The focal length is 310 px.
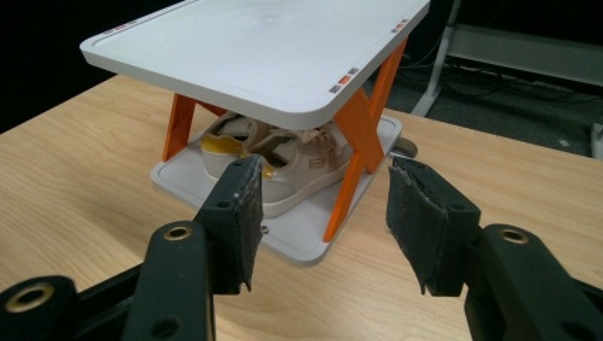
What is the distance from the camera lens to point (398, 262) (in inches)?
11.49

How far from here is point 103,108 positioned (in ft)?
1.686

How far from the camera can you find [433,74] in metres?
1.515

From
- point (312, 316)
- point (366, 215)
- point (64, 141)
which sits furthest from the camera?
point (64, 141)

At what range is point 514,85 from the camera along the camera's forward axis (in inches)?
67.16

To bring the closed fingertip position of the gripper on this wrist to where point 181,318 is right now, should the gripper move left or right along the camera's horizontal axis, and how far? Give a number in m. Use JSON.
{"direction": "left", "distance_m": 0.027}

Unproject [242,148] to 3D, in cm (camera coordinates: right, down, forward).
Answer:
(-6.0, -2.2, 31.6)

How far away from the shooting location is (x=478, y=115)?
1518 millimetres

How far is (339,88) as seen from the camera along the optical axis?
0.648ft

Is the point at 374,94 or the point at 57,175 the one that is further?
the point at 57,175

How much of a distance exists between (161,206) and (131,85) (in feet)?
1.066

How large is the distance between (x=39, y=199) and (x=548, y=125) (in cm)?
183.9

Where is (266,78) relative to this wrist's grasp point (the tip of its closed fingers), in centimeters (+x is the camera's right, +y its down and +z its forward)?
(-3.3, -7.0, 10.2)

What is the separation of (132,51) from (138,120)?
0.840ft

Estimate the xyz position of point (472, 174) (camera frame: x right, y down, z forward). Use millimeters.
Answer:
(207, 5, 370)

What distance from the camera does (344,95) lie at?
0.647ft

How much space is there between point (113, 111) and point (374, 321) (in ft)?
1.637

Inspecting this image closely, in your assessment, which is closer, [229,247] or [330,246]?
[229,247]

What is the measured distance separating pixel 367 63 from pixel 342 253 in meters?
0.178

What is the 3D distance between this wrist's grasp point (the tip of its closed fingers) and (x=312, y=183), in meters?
0.215

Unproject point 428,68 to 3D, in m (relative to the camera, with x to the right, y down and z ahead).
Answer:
(0.764, -0.606, 1.840)

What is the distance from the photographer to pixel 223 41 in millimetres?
264

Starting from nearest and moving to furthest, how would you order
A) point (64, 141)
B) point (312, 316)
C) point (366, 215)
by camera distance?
point (312, 316) < point (366, 215) < point (64, 141)

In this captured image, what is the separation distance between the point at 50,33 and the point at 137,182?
0.822 metres

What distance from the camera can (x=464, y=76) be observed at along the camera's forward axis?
180.6cm

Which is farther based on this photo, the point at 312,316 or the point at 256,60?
the point at 312,316

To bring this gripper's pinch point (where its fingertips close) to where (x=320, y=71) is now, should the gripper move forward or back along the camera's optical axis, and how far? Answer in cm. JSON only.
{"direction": "forward", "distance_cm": 10.5}
